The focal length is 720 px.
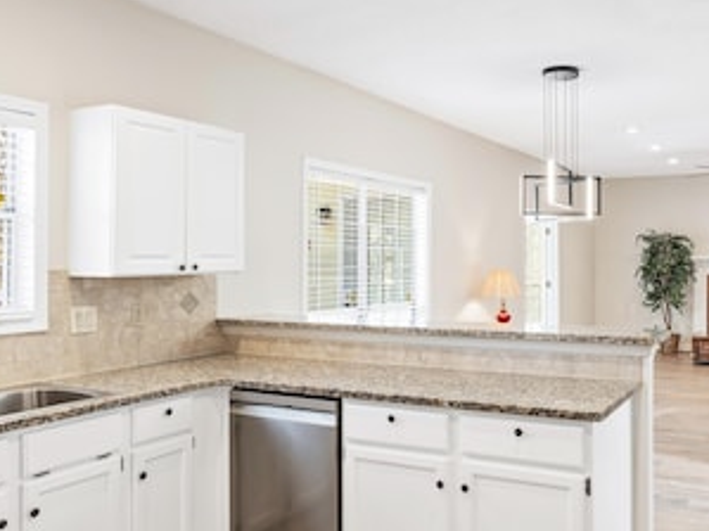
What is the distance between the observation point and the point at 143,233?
3.58 m

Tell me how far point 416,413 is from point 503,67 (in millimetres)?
2778

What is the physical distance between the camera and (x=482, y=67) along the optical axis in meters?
4.75

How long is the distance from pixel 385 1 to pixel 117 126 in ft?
4.65

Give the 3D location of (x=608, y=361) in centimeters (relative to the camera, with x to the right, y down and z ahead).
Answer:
(109, 41, 296)

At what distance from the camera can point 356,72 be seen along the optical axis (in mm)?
5027

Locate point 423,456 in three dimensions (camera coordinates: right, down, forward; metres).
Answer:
(0.29, 0.75, 2.85)

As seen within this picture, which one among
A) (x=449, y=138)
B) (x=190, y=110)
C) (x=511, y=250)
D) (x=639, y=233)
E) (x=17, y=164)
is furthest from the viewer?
(x=639, y=233)

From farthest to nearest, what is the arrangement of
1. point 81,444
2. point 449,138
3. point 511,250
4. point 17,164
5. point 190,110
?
1. point 511,250
2. point 449,138
3. point 190,110
4. point 17,164
5. point 81,444

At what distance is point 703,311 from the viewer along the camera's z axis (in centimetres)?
1001

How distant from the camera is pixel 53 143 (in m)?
3.58

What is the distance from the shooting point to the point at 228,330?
4.35m

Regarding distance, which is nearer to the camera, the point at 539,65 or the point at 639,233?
the point at 539,65

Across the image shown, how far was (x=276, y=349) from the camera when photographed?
414cm

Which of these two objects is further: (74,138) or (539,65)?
(539,65)

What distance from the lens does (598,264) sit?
11048mm

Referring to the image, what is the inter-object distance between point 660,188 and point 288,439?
8949mm

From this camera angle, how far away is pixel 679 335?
1025cm

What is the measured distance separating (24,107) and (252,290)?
1646 millimetres

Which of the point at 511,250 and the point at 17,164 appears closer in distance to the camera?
the point at 17,164

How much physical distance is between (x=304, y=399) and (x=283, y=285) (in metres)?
1.75

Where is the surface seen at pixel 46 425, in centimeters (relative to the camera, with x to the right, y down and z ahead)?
(-106, 57, 282)

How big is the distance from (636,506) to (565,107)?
12.3 feet
